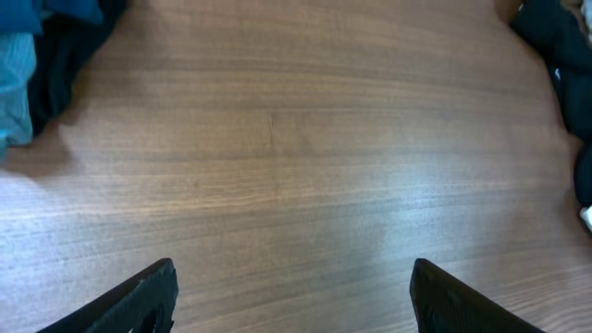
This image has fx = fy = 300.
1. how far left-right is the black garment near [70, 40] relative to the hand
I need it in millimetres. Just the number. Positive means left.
+176
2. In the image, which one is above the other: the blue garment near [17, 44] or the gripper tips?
the blue garment near [17, 44]
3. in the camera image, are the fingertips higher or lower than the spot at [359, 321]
higher
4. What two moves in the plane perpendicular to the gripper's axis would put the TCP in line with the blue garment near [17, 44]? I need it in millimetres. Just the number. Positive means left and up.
(+184, +58)
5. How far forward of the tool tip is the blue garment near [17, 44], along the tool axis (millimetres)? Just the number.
141
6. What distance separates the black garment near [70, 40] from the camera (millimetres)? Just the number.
232
